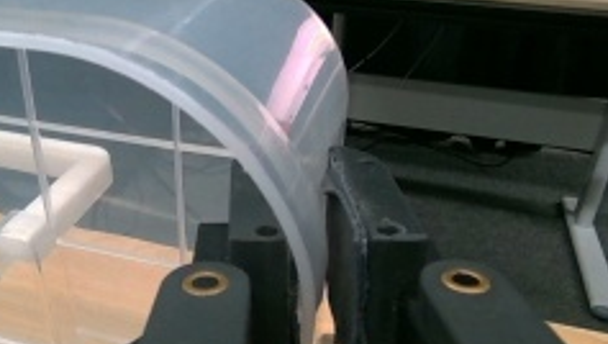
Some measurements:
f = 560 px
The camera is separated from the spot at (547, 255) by 160.3 centimeters.
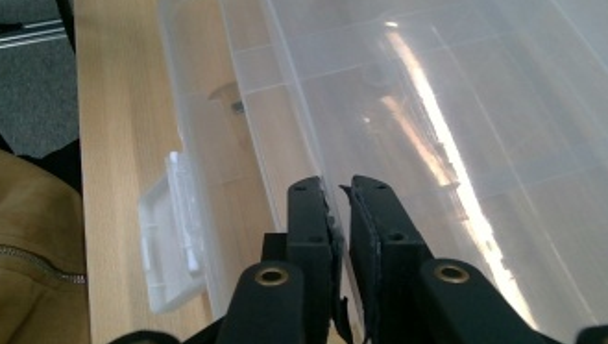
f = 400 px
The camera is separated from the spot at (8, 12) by 126.3 centimeters.
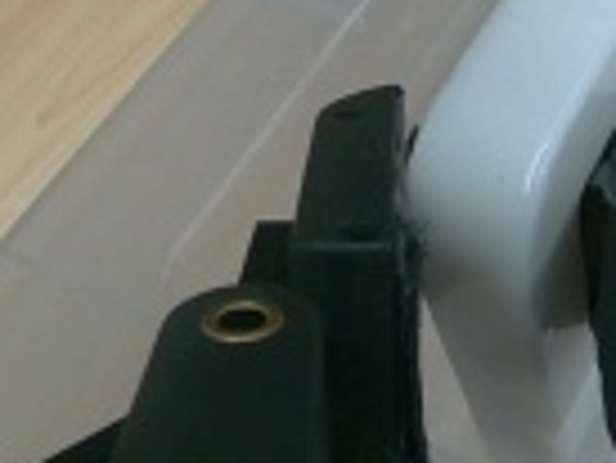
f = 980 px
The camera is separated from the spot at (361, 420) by 8.7 centimeters.
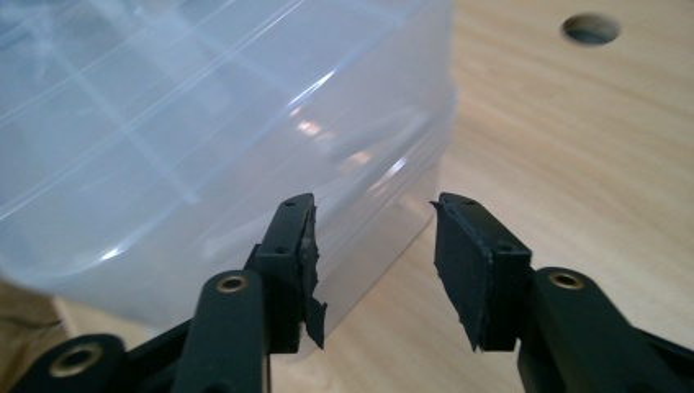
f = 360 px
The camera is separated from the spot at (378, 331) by 23.8 centimeters.
